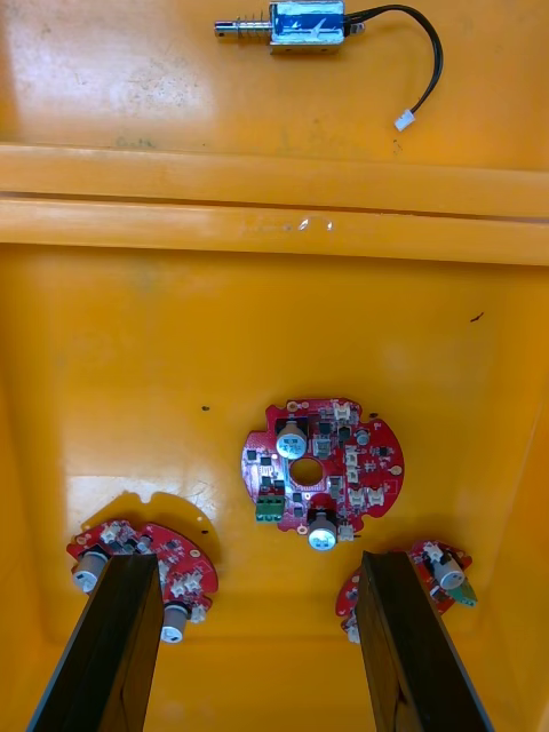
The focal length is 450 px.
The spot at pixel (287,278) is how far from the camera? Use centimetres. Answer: 22.6 cm.
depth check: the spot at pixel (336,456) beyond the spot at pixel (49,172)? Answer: Yes.
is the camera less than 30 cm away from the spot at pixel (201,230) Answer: Yes.
